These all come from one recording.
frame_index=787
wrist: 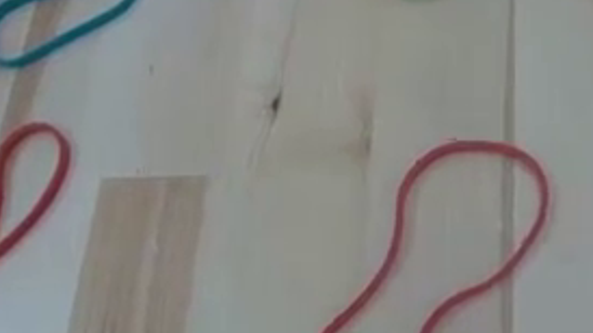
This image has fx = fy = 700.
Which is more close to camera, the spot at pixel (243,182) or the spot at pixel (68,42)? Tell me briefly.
The spot at pixel (243,182), by the look of it.

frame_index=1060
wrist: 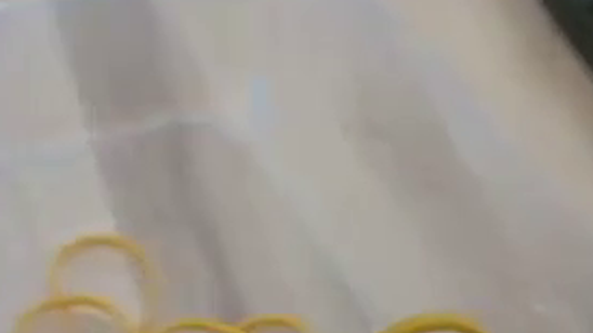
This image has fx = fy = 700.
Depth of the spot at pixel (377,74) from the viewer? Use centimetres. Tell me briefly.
Looks like 29.3 cm.

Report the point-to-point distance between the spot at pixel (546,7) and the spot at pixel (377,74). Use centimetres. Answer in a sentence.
I'd say 11.9 cm.

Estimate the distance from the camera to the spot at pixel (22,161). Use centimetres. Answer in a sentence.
I'd say 23.0 cm.

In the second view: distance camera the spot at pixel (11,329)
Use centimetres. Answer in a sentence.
Its depth is about 19.5 cm.

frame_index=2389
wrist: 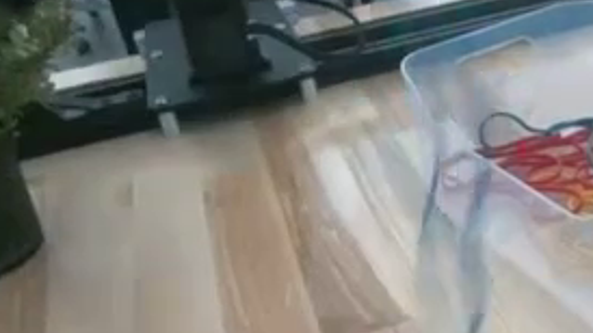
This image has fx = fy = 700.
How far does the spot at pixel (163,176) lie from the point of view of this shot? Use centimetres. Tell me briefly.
49.8 cm or so.

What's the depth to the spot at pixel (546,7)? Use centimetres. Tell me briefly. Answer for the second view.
Close to 35.3 cm.

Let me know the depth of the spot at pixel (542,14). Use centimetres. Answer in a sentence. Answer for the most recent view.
I'd say 58.1 cm.

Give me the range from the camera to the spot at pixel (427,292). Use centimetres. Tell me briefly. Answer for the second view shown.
Around 22.7 cm.

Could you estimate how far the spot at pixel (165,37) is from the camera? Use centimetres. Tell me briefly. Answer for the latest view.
Roughly 64.6 cm from the viewpoint.

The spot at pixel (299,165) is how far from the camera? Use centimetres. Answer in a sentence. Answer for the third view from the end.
I'd say 22.3 cm.

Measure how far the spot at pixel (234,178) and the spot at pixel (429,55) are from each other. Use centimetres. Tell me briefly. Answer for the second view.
Around 11.5 cm.

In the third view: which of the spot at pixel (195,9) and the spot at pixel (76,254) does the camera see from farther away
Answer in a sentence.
The more distant is the spot at pixel (195,9).

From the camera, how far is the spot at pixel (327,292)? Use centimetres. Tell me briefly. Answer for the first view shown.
Approximately 20.1 cm.

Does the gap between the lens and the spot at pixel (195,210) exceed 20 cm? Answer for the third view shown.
Yes

